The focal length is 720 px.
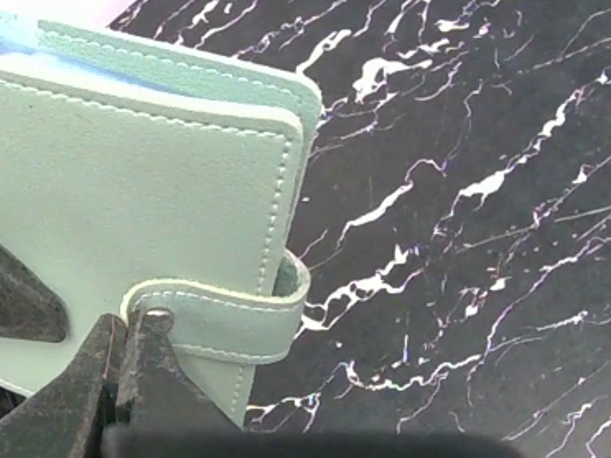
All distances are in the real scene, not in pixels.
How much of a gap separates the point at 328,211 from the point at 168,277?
0.370m

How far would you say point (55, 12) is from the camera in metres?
0.687

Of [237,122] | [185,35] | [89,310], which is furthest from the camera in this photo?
[185,35]

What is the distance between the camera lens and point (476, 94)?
0.519 meters

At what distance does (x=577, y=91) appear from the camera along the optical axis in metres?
0.497

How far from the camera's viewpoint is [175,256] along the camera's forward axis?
0.145 metres

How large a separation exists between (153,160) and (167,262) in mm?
24

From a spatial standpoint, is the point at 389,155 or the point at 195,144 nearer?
the point at 195,144

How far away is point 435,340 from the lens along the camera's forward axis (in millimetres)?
453

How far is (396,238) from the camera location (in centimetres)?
49.0

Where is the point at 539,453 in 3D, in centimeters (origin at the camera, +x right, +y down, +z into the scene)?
(12.2, 12.1, 40.9)

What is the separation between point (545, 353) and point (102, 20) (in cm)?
50.0

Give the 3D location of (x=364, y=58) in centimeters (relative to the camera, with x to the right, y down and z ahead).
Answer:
(4.2, -12.9, 56.2)

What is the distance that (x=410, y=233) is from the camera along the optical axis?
0.488 meters

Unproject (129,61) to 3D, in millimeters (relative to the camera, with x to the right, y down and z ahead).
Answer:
(-34, -32, 133)

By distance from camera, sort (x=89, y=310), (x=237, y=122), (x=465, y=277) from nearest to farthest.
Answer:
(x=237, y=122), (x=89, y=310), (x=465, y=277)

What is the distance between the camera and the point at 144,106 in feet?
0.412

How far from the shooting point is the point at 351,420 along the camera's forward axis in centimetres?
44.5

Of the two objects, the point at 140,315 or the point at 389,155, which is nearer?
the point at 140,315

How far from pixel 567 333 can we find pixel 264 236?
13.20 inches

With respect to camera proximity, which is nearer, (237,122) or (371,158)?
(237,122)

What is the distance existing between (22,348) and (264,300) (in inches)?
2.76

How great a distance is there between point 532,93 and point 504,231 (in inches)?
3.97
